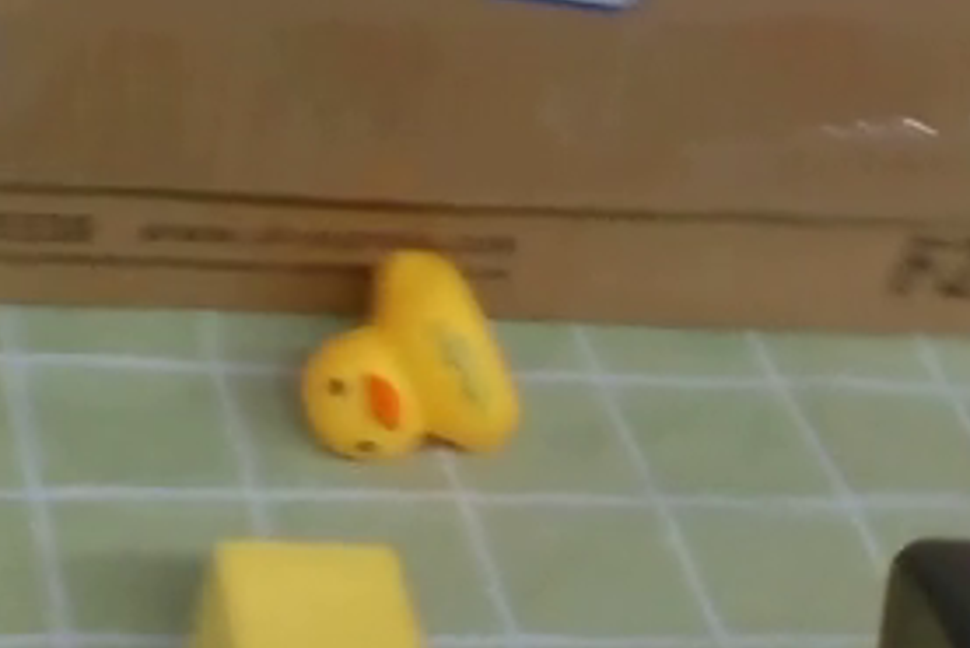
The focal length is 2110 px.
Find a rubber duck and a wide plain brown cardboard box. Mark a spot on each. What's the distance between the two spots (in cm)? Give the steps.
Rubber duck: pixel (414, 376), depth ≈ 47.4 cm
Wide plain brown cardboard box: pixel (180, 50), depth ≈ 45.8 cm
Offset across the image ≈ 8.9 cm
Depth offset = 47.4 - 45.8 = 1.6 cm
Straight-line distance = sqrt(offset across the image^2 + depth offset^2) = sqrt(8.9^2 + 1.6^2) = 9.0 cm
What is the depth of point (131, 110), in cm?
46.6
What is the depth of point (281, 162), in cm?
48.5
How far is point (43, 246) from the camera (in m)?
0.492
